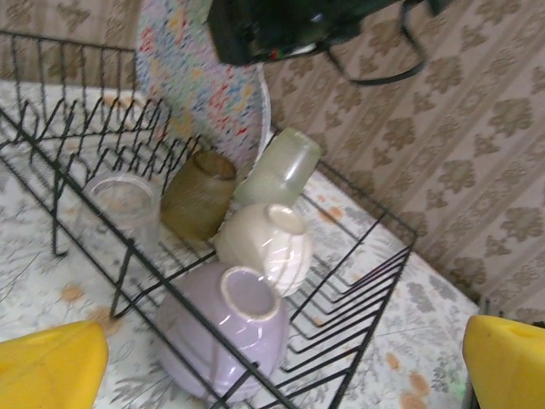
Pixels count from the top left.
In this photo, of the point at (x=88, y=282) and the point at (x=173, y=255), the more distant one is the point at (x=173, y=255).
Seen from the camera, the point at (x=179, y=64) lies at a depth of 44.3 cm.
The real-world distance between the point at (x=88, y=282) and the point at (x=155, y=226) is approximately 9.4 cm.
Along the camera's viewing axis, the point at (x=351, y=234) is 63.4 cm out.
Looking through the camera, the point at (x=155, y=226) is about 28.5 cm away.
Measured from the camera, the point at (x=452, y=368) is 47.4 cm away.
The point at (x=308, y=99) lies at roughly 82.9 cm from the camera.
